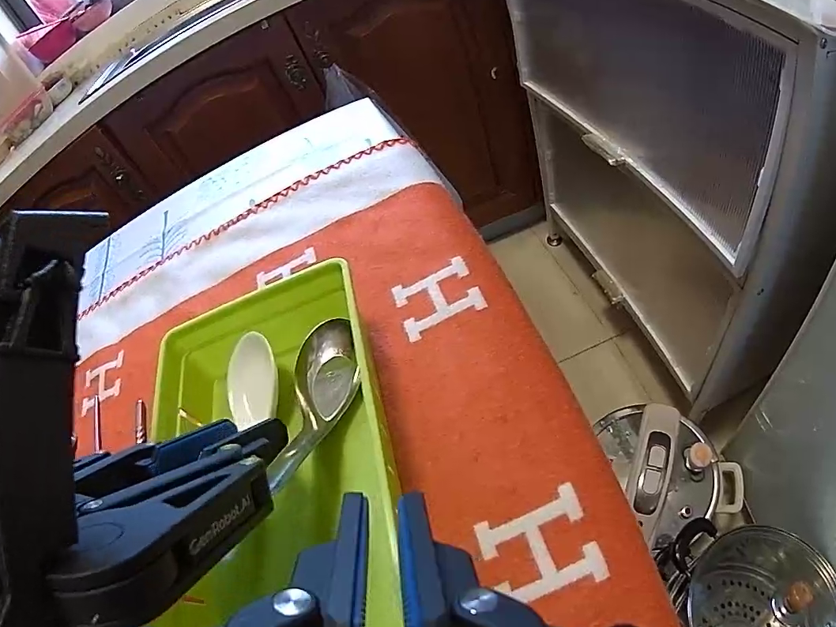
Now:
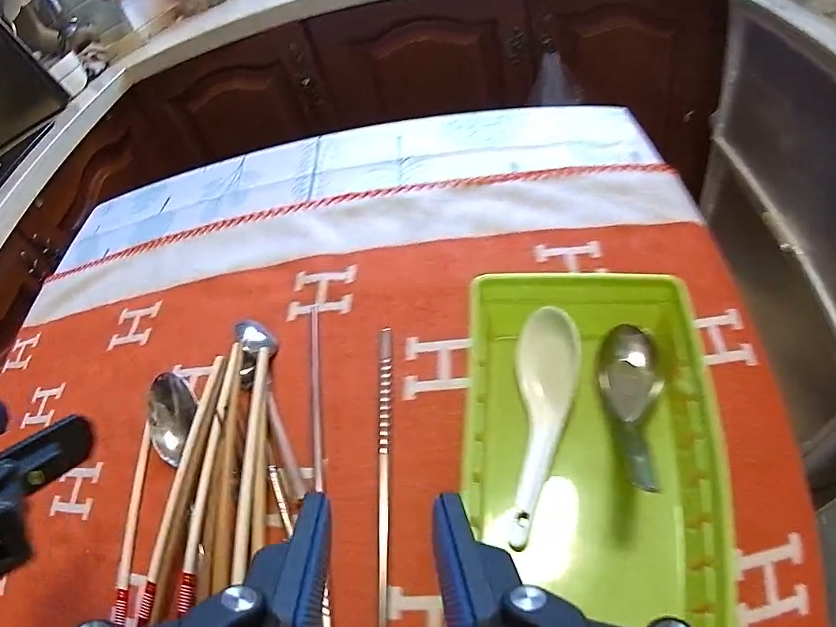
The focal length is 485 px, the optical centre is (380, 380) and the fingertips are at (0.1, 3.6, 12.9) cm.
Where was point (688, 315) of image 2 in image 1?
[351, 292]
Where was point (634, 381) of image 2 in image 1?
[339, 376]
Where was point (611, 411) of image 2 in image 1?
[314, 416]
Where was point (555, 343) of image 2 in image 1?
[257, 367]
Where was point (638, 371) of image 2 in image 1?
[340, 364]
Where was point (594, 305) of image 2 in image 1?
[286, 315]
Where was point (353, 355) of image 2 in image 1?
[121, 432]
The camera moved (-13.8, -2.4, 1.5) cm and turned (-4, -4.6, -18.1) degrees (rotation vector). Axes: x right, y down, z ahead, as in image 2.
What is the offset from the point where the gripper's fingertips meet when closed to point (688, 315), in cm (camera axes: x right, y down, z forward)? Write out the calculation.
In image 1: (351, 292)
Lens distortion: too large to triangulate
Estimated depth: about 20.9 cm
Right of the camera: about 15.7 cm
Down from the camera: about -3.3 cm
From the fingertips = (right, down, depth) - fingertips = (15.7, -3.3, 20.9) - (0.1, 3.6, 12.9) = (15.6, -6.9, 8.0) cm
Between the fingers? no
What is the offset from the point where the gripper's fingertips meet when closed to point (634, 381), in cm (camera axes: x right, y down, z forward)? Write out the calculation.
In image 1: (339, 376)
Lens distortion: too large to triangulate
Estimated depth: about 23.4 cm
Right of the camera: about 13.6 cm
Down from the camera: about 0.1 cm
From the fingertips = (right, down, depth) - fingertips = (13.6, 0.1, 23.4) - (0.1, 3.6, 12.9) = (13.5, -3.5, 10.5) cm
Between the fingers? no
